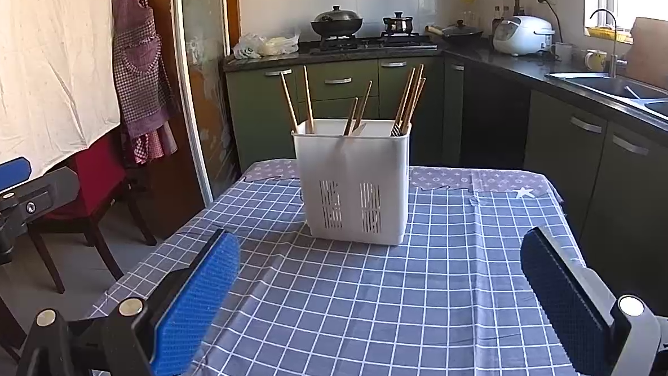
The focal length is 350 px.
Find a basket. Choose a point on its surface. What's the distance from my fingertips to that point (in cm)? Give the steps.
Where the fingertips would meet: at (378, 234), depth ≈ 12.9 cm
Basket: at (355, 180), depth ≈ 42.4 cm
Ahead = object depth - fingertip depth = 42.4 - 12.9 = 29.5 cm
Right of the fingertips ≈ -2.6 cm
Down from the fingertips ≈ 1.4 cm
Distance = sqrt(ahead^2 + right^2 + down^2) = sqrt(29.5^2 + (-2.6)^2 + 1.4^2) = 29.6 cm
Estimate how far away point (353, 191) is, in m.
0.431
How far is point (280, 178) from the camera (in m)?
0.653
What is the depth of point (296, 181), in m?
0.644
